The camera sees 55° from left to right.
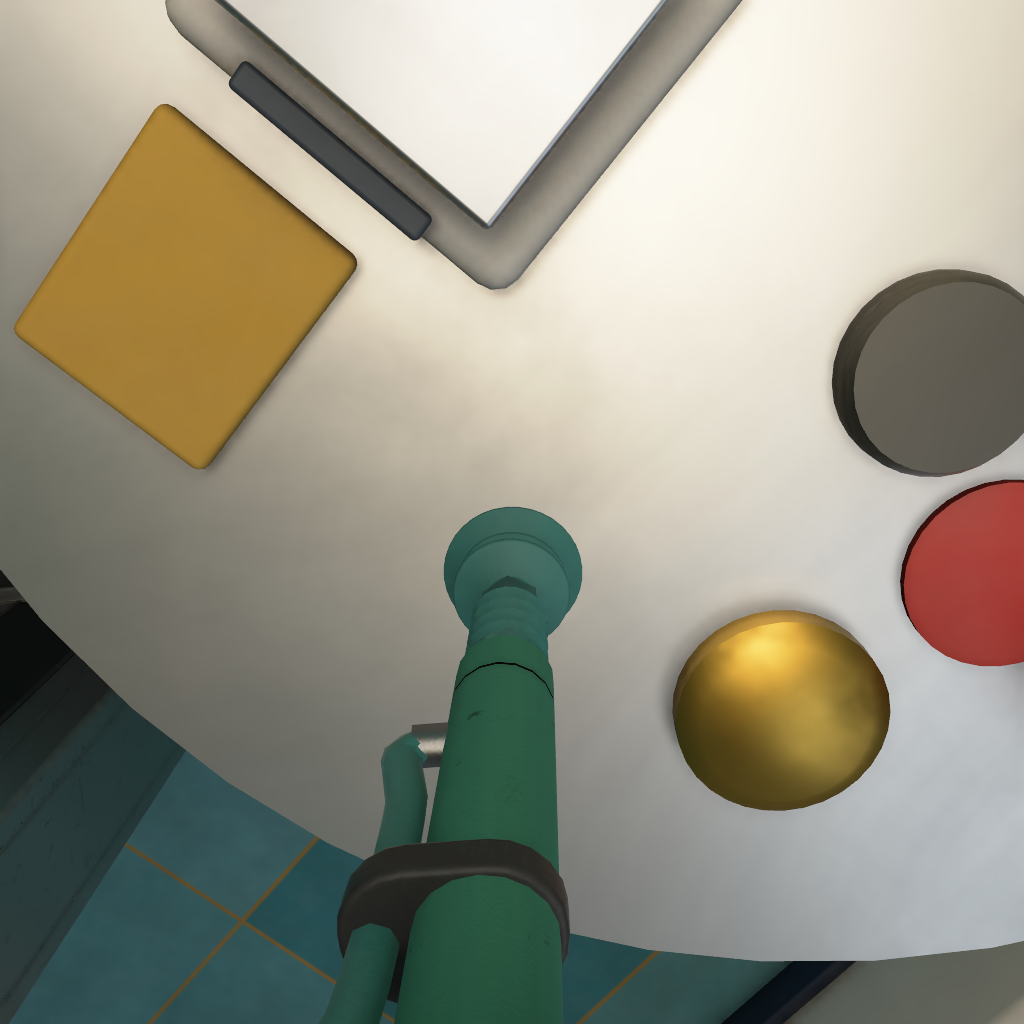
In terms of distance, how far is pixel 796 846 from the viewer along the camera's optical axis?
19.49 inches

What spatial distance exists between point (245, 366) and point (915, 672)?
0.34 metres

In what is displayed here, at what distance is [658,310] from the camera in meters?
0.42

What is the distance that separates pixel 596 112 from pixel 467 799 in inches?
12.03

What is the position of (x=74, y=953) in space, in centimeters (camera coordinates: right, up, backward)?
(-66.0, -66.6, -146.7)

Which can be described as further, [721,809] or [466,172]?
[721,809]

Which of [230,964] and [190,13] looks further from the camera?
[230,964]

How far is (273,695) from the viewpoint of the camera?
47.8 cm

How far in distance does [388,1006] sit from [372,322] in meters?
1.35

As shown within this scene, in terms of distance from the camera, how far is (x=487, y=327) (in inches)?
16.57

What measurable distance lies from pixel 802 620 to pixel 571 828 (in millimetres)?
160

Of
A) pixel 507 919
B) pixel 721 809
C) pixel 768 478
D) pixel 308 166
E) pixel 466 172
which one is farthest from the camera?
pixel 721 809

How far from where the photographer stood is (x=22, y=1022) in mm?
1509

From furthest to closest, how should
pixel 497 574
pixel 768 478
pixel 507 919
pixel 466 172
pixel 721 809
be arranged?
1. pixel 721 809
2. pixel 768 478
3. pixel 466 172
4. pixel 497 574
5. pixel 507 919

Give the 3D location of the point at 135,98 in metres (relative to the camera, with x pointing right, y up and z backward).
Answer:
(-0.154, 0.169, -0.397)

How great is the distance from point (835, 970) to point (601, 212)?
1.30 metres

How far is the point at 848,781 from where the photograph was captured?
0.46 metres

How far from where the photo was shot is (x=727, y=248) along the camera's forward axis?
0.41m

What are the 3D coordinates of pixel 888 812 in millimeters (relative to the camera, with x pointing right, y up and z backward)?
(189, -151, -488)

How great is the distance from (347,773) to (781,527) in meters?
0.24

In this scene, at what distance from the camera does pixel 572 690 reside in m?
0.47

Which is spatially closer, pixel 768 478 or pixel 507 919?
pixel 507 919

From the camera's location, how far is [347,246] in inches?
16.23
